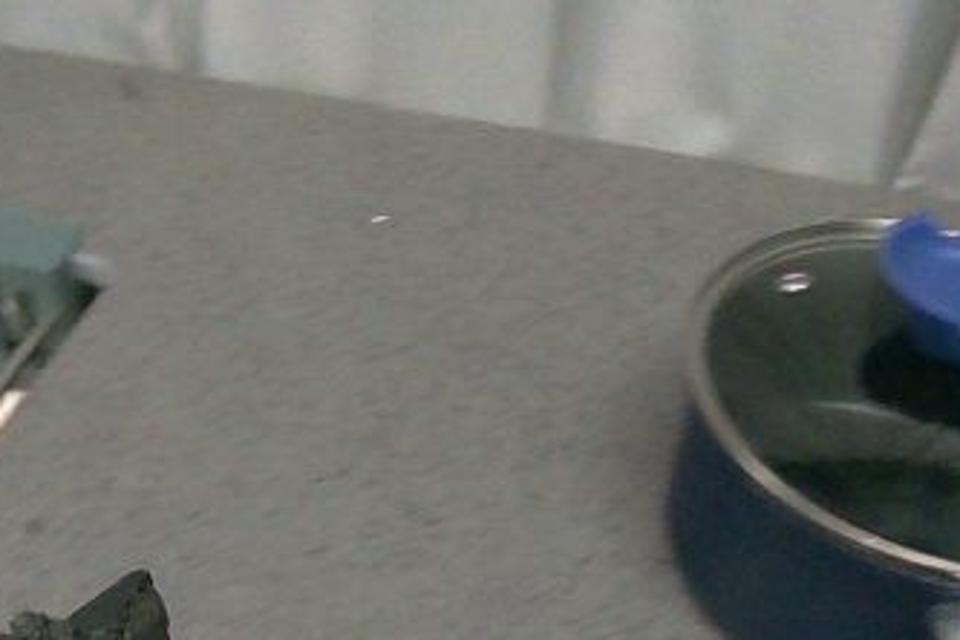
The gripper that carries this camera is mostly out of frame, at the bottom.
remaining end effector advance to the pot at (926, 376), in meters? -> ~0.257 meters
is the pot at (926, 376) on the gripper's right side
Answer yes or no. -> yes
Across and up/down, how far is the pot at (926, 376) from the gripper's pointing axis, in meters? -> right by 0.121 meters / down by 0.114 meters
